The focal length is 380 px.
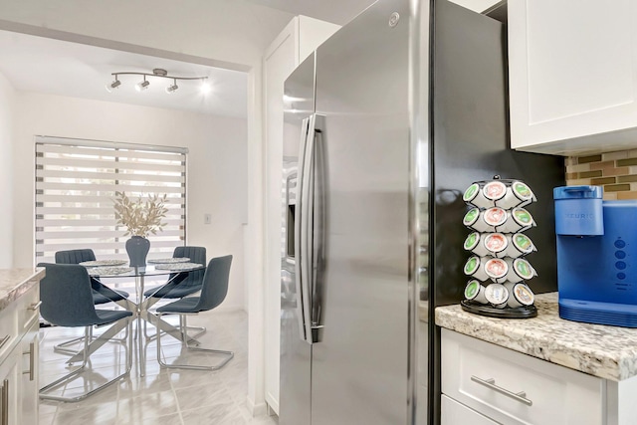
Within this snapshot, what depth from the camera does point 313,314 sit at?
1419 mm

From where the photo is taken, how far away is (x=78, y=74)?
11.4 ft

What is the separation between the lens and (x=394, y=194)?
3.56 ft

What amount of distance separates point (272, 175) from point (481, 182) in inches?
53.0

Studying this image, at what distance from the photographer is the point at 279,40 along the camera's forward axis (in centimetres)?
209

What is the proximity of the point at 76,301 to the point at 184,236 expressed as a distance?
2.23 metres

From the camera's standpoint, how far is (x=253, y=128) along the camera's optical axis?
7.71ft

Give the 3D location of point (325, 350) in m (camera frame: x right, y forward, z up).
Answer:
(0.03, 1.38, -0.51)

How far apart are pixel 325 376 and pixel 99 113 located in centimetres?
428

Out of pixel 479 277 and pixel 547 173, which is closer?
pixel 479 277

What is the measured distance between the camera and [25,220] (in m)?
4.03

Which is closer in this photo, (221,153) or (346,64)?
(346,64)

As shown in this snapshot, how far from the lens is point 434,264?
1069 millimetres

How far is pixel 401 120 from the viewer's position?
1064mm

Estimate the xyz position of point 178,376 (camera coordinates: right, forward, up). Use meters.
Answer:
(-1.06, 2.87, -1.25)

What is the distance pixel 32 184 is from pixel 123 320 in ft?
6.82

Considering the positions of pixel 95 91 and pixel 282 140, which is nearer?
pixel 282 140

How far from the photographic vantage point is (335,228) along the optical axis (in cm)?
133

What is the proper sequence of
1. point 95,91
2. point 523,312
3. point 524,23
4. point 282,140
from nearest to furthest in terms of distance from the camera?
point 523,312
point 524,23
point 282,140
point 95,91

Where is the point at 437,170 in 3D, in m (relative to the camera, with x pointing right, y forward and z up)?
(0.34, 1.09, 0.12)

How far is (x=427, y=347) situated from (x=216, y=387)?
211 cm

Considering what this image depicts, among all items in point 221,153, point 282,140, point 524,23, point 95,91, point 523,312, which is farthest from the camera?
point 221,153

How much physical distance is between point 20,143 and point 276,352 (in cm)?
382
